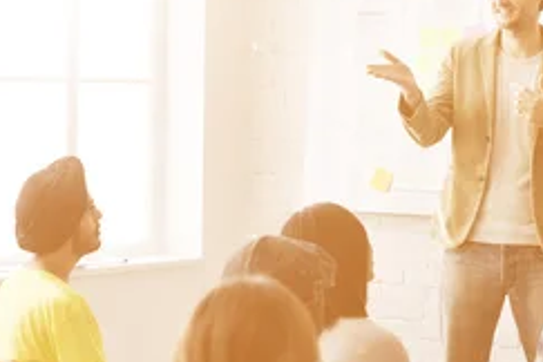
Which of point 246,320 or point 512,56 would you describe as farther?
point 512,56

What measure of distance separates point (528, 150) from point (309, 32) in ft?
6.12

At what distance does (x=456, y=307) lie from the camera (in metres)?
5.08

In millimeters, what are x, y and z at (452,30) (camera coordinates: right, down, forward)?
(728, -608, 6266)

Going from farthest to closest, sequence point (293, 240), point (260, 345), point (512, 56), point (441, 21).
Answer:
point (441, 21) → point (512, 56) → point (293, 240) → point (260, 345)

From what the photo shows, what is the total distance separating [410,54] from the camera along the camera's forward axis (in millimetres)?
6395

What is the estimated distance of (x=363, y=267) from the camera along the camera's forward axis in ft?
12.0

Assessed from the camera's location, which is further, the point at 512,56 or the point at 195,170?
the point at 195,170

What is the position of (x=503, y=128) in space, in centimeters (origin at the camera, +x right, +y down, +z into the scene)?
(76, -17, 508)

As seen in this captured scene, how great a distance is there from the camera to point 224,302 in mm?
2181

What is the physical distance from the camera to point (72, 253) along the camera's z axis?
13.1 ft

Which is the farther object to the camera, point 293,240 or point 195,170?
point 195,170

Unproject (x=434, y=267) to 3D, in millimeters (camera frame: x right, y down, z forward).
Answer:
(667, 353, 6395)

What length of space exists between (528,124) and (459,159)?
27 centimetres

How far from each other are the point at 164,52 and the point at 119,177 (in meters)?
0.57

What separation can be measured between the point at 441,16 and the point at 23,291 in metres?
2.91

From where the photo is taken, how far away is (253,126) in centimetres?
683

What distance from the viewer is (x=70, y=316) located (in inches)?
149

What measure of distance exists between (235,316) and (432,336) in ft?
14.2

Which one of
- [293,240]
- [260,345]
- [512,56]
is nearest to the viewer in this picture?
[260,345]

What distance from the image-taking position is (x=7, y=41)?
6145mm

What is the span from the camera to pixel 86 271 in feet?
20.3

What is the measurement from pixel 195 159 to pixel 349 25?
87 cm
